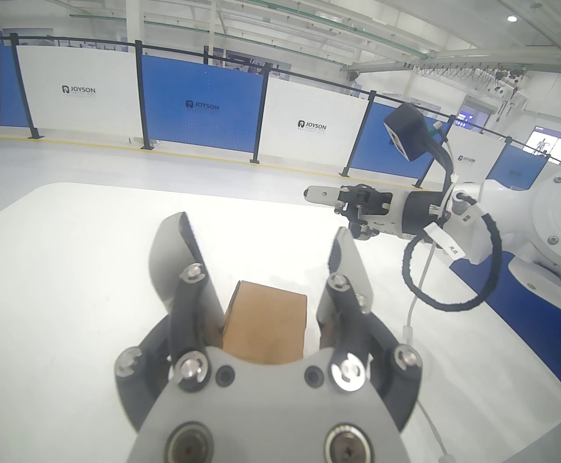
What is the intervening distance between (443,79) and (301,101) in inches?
175.19

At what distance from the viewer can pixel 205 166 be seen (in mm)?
2662

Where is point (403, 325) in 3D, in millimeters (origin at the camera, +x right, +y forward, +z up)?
(216, 337, -156)

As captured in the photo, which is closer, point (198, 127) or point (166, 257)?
point (166, 257)

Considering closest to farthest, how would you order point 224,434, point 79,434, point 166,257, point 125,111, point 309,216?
point 224,434 < point 166,257 < point 79,434 < point 309,216 < point 125,111

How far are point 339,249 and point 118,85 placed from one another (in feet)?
11.108

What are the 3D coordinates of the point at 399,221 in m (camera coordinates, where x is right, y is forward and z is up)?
(0.145, 0.237, 0.012)

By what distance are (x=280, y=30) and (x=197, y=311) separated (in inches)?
229.82

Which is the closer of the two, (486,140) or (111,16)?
(111,16)

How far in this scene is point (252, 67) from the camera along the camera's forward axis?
2558 millimetres

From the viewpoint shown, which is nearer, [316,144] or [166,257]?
[166,257]

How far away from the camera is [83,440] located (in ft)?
0.530

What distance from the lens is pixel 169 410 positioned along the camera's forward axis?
0.051m

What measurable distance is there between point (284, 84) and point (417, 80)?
421.0 cm

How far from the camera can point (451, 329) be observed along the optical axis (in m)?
0.346

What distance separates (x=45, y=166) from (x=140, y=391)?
3016 millimetres

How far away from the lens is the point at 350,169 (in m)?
3.344

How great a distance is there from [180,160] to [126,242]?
105.56 inches

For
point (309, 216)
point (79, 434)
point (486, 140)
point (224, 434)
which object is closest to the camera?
point (224, 434)

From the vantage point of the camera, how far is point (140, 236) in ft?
1.318

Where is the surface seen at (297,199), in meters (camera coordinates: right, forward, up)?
(0.280, 2.320, 0.348)

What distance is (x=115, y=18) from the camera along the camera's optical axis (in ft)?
8.790

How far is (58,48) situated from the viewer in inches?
80.14
